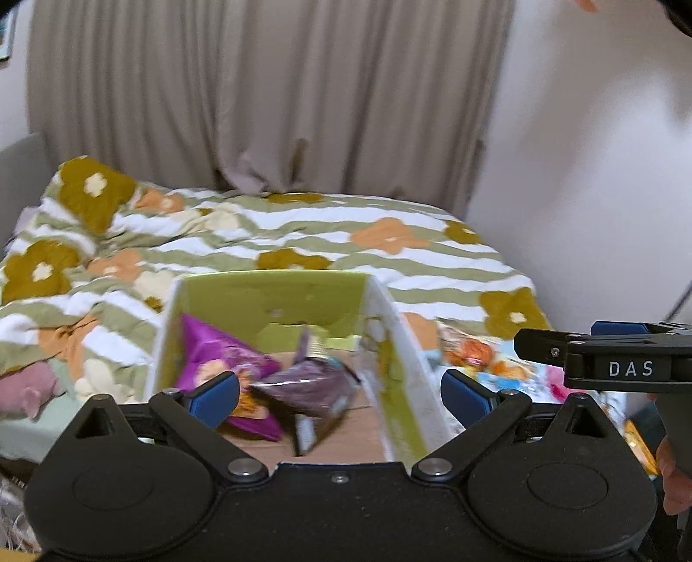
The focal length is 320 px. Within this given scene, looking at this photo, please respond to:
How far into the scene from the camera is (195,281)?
0.347m

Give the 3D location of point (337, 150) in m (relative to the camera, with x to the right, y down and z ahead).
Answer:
(-0.017, -0.647, 1.289)

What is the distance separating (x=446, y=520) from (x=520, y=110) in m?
1.543

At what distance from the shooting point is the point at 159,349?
256mm

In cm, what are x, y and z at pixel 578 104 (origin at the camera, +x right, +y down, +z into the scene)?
(87.2, -71.7, 77.2)

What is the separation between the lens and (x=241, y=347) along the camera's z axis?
32.0cm

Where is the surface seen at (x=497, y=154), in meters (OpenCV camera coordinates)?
(0.728, -0.676, 1.266)

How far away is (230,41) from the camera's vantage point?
827mm

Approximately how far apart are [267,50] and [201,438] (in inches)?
51.75

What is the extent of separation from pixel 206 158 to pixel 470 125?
121.8 centimetres

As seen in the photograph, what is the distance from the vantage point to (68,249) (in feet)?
2.261

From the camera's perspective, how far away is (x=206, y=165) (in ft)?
3.971

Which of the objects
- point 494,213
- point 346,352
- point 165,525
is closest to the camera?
point 165,525

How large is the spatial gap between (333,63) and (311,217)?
2.152 ft

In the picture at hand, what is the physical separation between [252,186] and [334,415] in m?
1.093

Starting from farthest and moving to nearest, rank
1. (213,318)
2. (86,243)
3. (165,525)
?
1. (86,243)
2. (213,318)
3. (165,525)

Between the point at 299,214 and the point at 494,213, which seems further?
the point at 494,213

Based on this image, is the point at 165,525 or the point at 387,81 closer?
the point at 165,525

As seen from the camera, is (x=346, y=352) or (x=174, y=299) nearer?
(x=174, y=299)

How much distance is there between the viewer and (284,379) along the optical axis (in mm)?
311

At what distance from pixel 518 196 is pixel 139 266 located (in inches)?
56.83

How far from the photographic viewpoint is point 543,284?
3.606 feet

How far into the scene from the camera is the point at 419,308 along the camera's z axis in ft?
2.837
